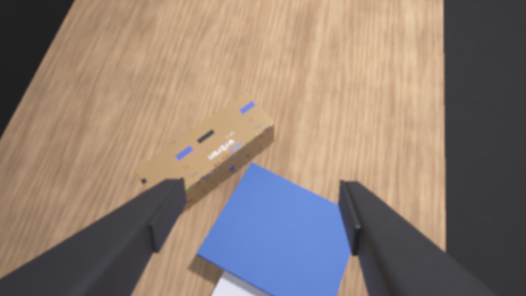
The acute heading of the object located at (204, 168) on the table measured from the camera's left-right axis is 39°.
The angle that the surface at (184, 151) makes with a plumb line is 90°.
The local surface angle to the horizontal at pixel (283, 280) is 12°.
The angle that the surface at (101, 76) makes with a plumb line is 90°.
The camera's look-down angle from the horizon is 72°.
